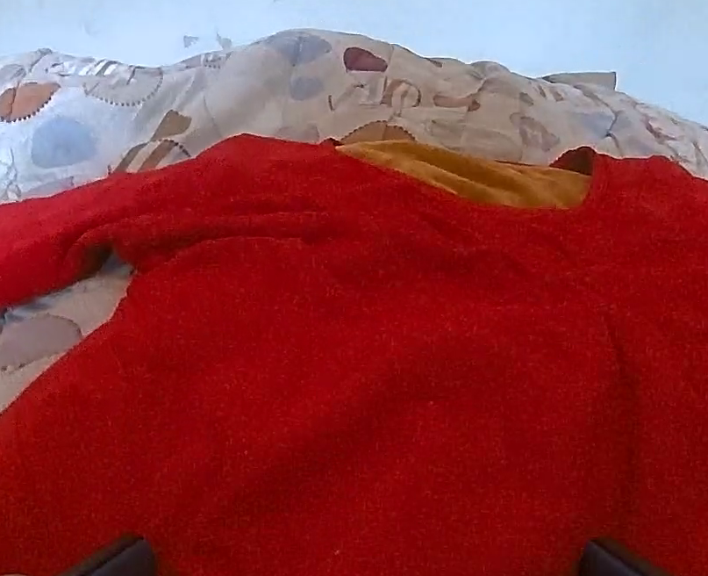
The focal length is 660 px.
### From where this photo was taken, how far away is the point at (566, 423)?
approximately 0.159 m

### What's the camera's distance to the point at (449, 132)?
approximately 0.487 m

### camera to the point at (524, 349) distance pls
approximately 0.195 m

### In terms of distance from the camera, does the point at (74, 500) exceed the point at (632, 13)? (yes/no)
no

